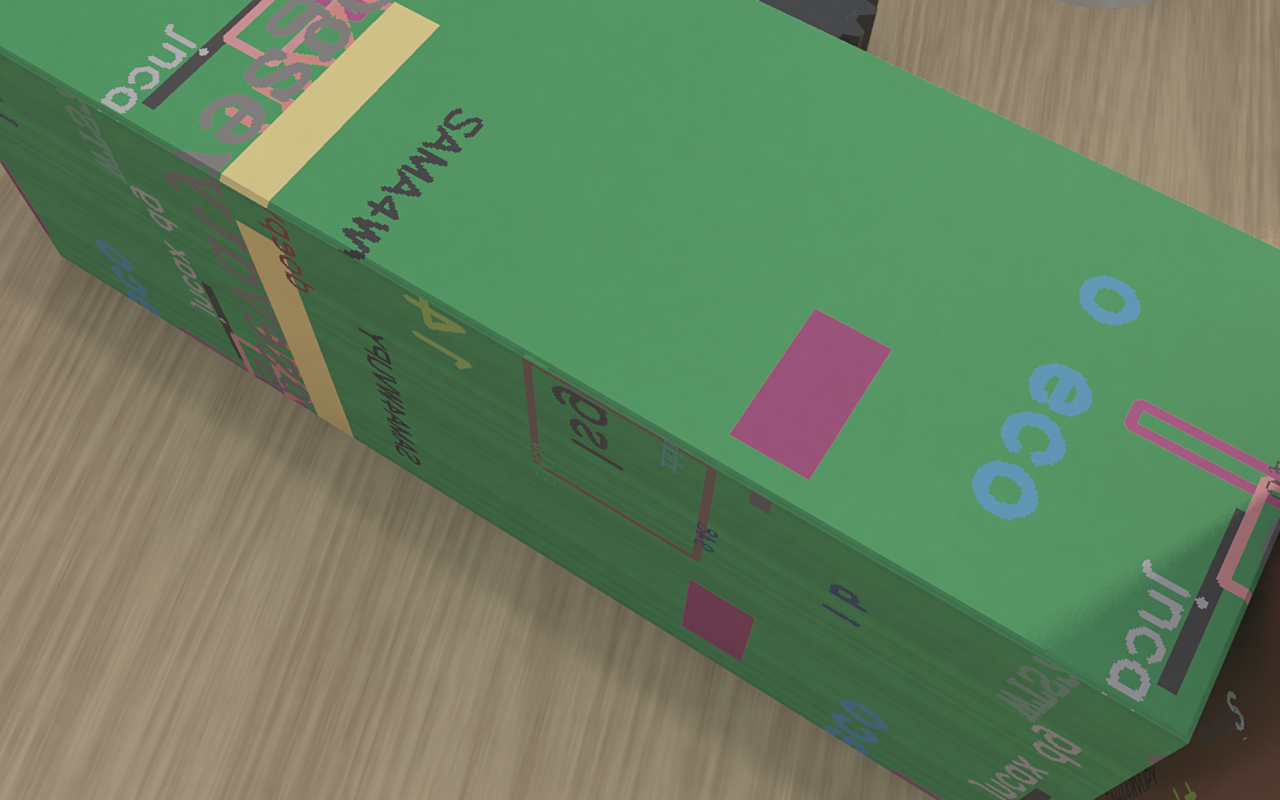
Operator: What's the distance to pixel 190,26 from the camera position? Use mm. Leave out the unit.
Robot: 192
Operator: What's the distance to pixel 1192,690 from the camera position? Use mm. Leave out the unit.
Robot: 148
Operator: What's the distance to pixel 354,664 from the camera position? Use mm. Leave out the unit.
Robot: 221
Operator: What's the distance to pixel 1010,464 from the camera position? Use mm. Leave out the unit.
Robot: 162
